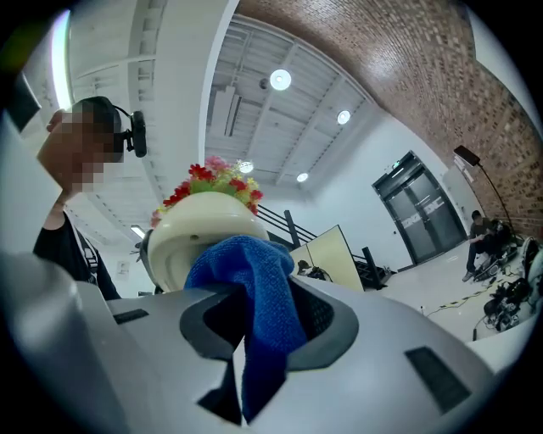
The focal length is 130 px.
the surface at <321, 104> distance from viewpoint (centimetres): 362.5
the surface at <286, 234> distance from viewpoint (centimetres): 440.3
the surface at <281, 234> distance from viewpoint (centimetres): 435.9
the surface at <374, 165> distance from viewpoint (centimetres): 384.3
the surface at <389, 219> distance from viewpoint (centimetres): 349.8
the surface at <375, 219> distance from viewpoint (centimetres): 391.7
